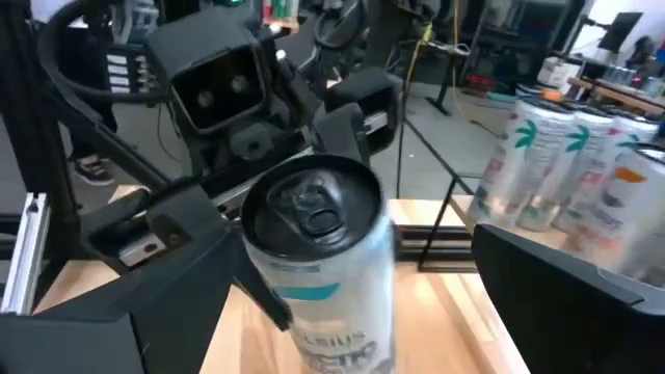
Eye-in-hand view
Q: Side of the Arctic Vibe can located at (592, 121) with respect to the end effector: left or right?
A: right
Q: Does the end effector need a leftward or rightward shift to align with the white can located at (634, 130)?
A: right
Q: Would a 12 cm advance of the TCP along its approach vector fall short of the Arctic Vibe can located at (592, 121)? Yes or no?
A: yes
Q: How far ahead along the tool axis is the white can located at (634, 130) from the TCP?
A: 0.265 m
